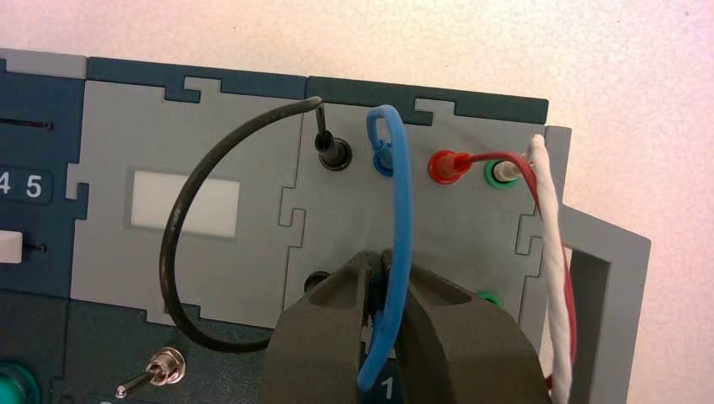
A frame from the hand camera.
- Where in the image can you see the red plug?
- <444, 166>
